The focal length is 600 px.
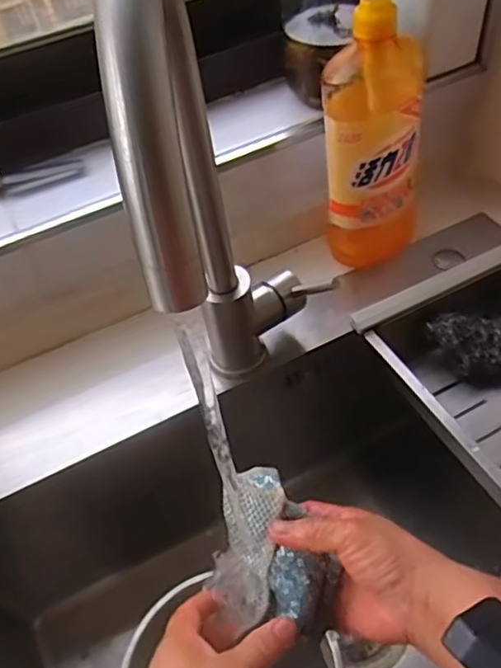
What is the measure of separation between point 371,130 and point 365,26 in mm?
79

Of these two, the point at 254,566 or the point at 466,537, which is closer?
the point at 254,566

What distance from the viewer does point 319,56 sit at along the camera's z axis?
55.7cm

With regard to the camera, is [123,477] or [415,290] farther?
[123,477]

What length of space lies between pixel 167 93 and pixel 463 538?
0.570 m

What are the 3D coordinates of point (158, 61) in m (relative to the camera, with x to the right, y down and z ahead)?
(-0.031, -0.090, 0.205)

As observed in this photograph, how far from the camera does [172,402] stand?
0.529 metres

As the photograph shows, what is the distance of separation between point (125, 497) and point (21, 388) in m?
0.267

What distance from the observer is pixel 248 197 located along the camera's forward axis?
2.043 ft

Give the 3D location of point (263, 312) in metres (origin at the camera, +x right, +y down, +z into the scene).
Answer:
(0.012, -0.018, 0.518)

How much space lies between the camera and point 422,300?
0.583 m

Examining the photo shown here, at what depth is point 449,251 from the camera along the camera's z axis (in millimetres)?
617

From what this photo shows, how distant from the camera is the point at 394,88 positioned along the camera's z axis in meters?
0.521

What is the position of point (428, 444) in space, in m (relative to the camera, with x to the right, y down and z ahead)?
(0.190, 0.118, 0.622)

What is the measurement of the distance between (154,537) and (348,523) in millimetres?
494

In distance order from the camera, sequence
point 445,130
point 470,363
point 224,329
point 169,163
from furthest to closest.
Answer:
point 445,130
point 470,363
point 224,329
point 169,163

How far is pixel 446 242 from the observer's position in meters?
0.621

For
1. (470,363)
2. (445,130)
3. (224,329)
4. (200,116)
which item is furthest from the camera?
(445,130)

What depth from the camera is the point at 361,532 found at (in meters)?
0.351

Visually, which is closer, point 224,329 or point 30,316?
point 224,329

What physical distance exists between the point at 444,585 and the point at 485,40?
0.554 meters

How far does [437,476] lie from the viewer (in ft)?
2.049

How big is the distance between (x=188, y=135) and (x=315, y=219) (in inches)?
11.48
